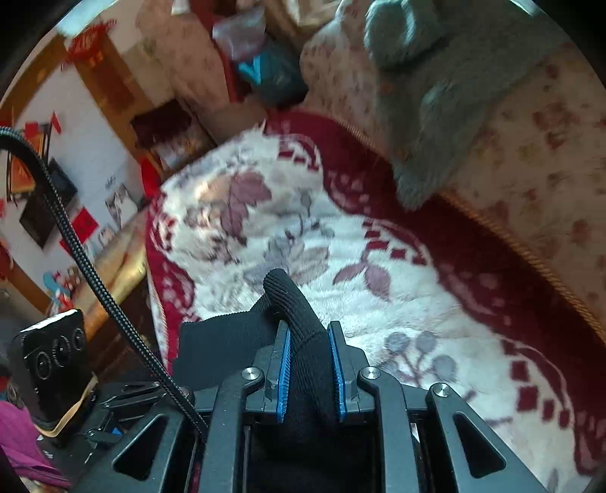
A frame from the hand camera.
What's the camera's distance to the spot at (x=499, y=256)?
approximately 20.5 centimeters
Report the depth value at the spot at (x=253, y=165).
approximately 41.3 centimeters
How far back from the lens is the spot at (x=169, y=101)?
approximately 91.5 centimeters
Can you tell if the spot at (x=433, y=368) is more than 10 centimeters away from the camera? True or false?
true
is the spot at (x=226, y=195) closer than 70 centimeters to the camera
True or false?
true
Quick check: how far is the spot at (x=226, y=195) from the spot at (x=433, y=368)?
approximately 40.7 centimeters
